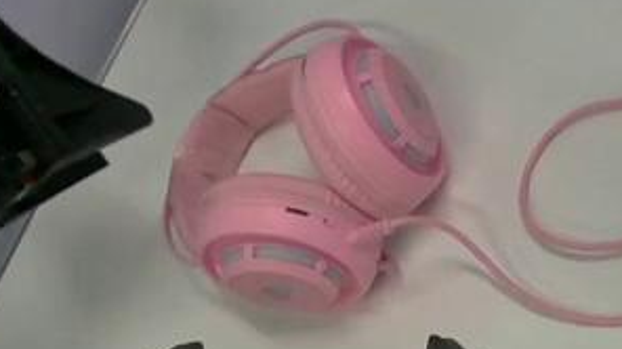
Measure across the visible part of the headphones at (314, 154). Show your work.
Actual span ≈ 15.3 cm
Edge pixels: (227, 289), (384, 48)
Span in pixels = sqrt((384 - 227)^2 + (289 - 48)^2) = 288 px
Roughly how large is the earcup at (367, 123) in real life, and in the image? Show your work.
Actual span ≈ 9.5 cm
Edge pixels: (317, 49), (420, 203)
Span in pixels = sqrt((420 - 317)^2 + (203 - 49)^2) = 185 px
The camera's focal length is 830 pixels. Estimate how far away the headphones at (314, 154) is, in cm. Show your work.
Distance = focal length * actual span / span in pixels = 830 * 15.3 / 288 = 44.1 cm
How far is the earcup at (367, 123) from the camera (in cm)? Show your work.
Distance = focal length * actual span / span in pixels = 830 * 9.5 / 185 = 42.6 cm
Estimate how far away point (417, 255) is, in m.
0.475
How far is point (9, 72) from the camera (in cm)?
42.6
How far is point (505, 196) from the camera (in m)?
0.453
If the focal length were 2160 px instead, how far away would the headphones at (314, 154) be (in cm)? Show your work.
Distance = focal length * actual span / span in pixels = 2160 * 15.3 / 288 = 114.8 cm
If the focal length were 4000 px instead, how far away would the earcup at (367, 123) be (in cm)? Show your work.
Distance = focal length * actual span / span in pixels = 4000 * 9.5 / 185 = 205.4 cm
